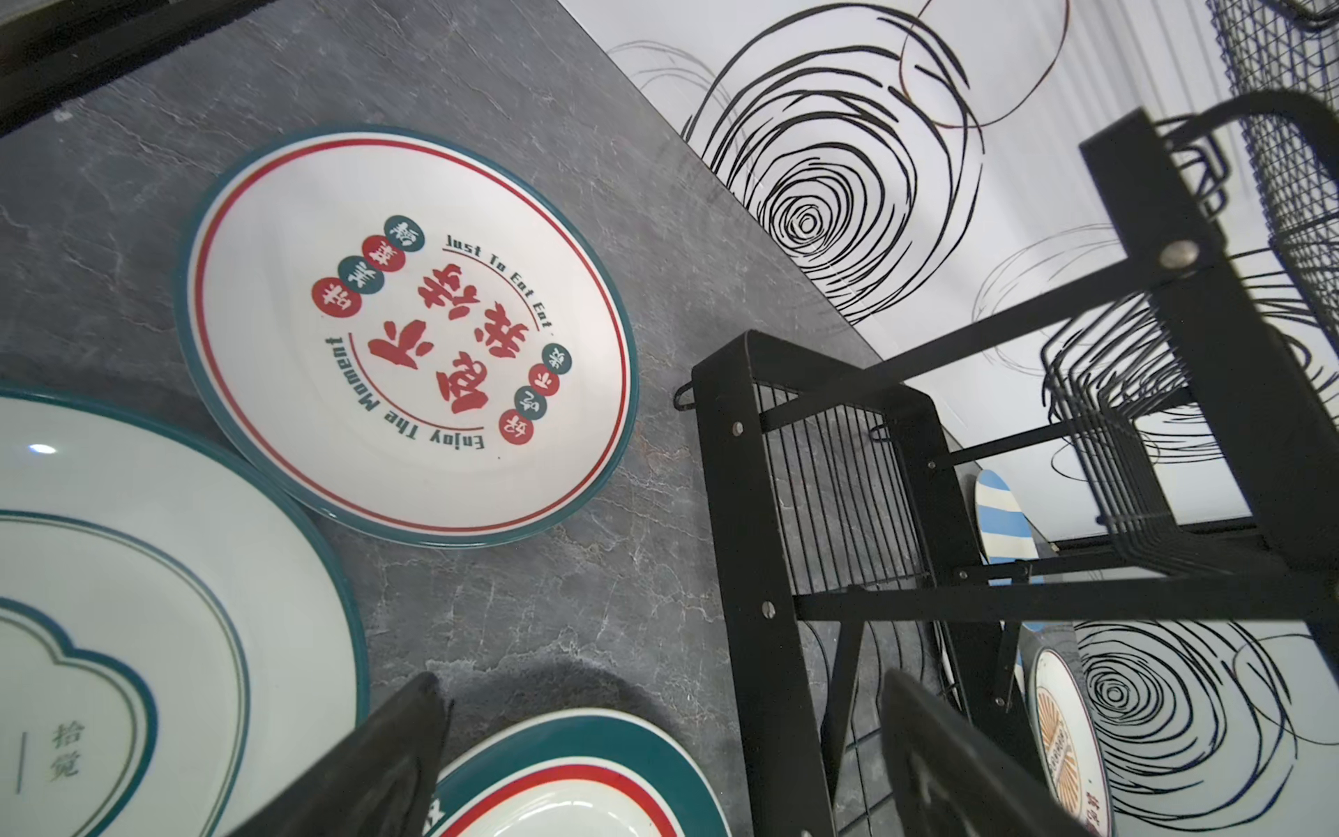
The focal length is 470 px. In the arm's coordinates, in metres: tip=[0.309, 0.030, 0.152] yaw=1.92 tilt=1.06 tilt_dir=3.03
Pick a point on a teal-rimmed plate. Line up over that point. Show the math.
Teal-rimmed plate: pixel (183, 655)
Going straight down, the gripper lands at: (453, 666)
Offset right in the image ≈ -0.087 m
Offset up in the image ≈ 0.004 m
Image right, in the arm's axes = (cos(yaw), sin(yaw)) = (cos(1.92), sin(1.92)) = (-0.342, 0.940)
Image up, in the arm's axes = (-sin(yaw), cos(yaw)) = (-0.940, -0.342)
Move = offset right × image right + offset up × image up = -0.087 × (-0.342, 0.940) + 0.004 × (-0.940, -0.342) = (0.026, -0.083) m
New position = tip + move = (0.309, 0.030) + (0.026, -0.083) = (0.335, -0.053) m
Distance to move = √(0.026² + (-0.083)²) = 0.087 m
Lined up to begin with (within 0.02 m)? 0.087 ≥ 0.02, so no
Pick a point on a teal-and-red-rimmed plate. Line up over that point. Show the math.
Teal-and-red-rimmed plate: pixel (406, 333)
Going straight down, the gripper lands at: (453, 666)
Offset right in the image ≈ -0.048 m
Offset up in the image ≈ 0.138 m
Image right, in the arm's axes = (cos(yaw), sin(yaw)) = (cos(1.92), sin(1.92)) = (-0.342, 0.940)
Image up, in the arm's axes = (-sin(yaw), cos(yaw)) = (-0.940, -0.342)
Move = offset right × image right + offset up × image up = -0.048 × (-0.342, 0.940) + 0.138 × (-0.940, -0.342) = (-0.113, -0.092) m
New position = tip + move = (0.309, 0.030) + (-0.113, -0.092) = (0.196, -0.062) m
Distance to move = √((-0.113)² + (-0.092)²) = 0.146 m
Lined up to begin with (within 0.02 m)? 0.146 ≥ 0.02, so no
